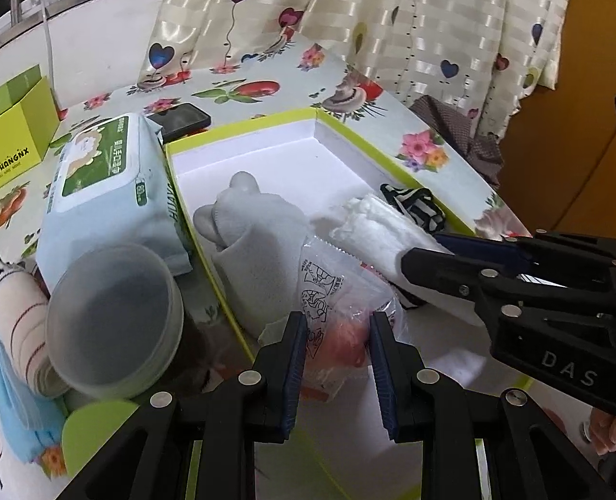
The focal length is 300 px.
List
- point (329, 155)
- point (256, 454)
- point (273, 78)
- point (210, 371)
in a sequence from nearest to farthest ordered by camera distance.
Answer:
point (256, 454) < point (210, 371) < point (329, 155) < point (273, 78)

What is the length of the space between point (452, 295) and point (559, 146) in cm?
85.8

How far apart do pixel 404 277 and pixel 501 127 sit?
81.7cm

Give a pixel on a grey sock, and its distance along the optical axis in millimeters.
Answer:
(255, 231), 135 millimeters

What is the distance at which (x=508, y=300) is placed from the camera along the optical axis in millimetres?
88

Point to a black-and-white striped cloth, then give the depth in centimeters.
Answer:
(413, 205), 18.5 centimeters

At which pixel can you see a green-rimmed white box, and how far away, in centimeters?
(250, 154), 26.3 centimeters

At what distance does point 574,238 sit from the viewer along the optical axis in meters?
0.114

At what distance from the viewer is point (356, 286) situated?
129 millimetres

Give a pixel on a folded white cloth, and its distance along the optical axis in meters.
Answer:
[380,226], 0.141 meters

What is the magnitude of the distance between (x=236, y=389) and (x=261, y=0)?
525mm

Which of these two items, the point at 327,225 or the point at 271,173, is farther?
the point at 271,173

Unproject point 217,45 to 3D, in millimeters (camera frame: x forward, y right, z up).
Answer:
(406, -165, 351)

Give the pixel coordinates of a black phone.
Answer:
[183,118]

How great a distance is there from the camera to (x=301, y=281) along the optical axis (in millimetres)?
129

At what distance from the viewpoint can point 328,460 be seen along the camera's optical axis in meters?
0.116

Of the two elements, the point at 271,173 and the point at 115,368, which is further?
the point at 271,173

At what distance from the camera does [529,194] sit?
728 millimetres

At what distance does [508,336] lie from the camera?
75mm

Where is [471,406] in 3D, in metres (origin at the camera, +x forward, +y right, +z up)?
(0.065, 0.044, -0.044)

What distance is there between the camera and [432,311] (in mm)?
172

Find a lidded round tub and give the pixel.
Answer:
[116, 318]

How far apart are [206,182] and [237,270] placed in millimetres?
131
